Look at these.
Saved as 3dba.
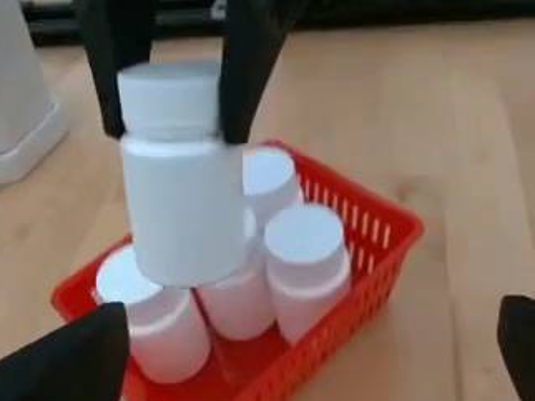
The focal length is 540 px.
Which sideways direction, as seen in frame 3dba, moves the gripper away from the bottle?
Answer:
Right.
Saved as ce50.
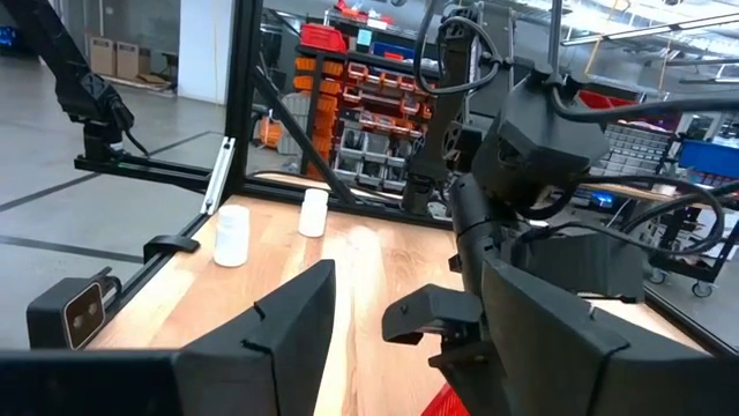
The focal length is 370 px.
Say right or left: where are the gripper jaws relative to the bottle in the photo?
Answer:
Right.
